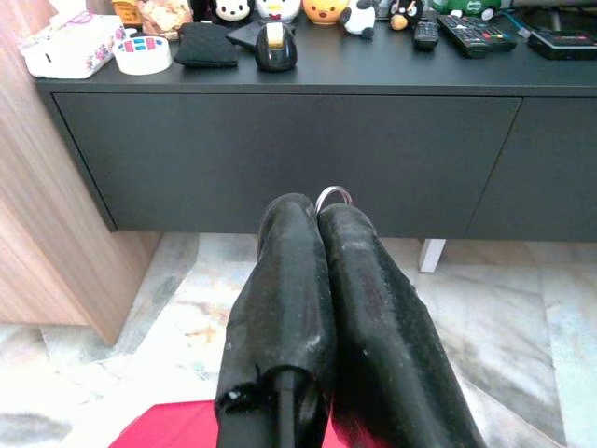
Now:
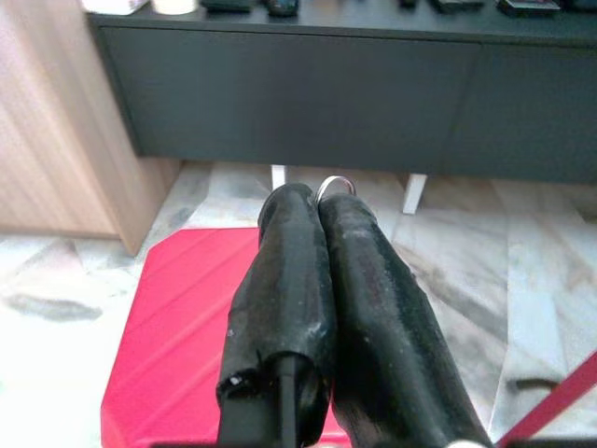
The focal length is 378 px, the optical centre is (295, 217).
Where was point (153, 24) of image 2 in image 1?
[117, 89]
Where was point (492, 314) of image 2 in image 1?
[542, 403]
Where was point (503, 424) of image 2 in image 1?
out of view
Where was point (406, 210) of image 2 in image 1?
[424, 268]
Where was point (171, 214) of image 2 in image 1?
[155, 286]
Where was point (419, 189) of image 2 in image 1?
[440, 243]
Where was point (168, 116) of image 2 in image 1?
[143, 187]
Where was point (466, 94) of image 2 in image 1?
[500, 152]
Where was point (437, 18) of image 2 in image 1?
[460, 64]
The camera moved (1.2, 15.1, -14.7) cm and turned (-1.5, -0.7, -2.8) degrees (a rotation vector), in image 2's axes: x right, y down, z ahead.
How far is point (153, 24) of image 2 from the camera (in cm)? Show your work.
In image 1: (117, 89)
Lens distortion: small
Corrected for the turn = (117, 89) rotated by (1.5, 0.7, 2.8) degrees = (128, 70)
Disparity in y = 70 − 24 = 46 px
Pixels from centre = 70 − 217 = -147 px
Depth = (focal length × move down − pixels from centre × move ahead) ÷ disparity = (378 × 15.1 − (-147) × (-14.7)) ÷ 46 = (5707.8 − 2160.9) ÷ 46 = 3546.9 ÷ 46 = 77.1 cm
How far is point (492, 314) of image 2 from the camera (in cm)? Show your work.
In image 1: (542, 403)
Lens distortion: small
Corrected for the turn = (542, 403) rotated by (1.5, 0.7, 2.8) degrees = (536, 404)
Disparity in y = 404 − 314 = 90 px
Pixels from centre = 404 − 217 = 187 px
Depth = (focal length × move down − pixels from centre × move ahead) ÷ disparity = (378 × 15.1 − 187 × (-14.7)) ÷ 90 = (5707.8 − (-2748.9)) ÷ 90 = 8456.7 ÷ 90 = 94.0 cm
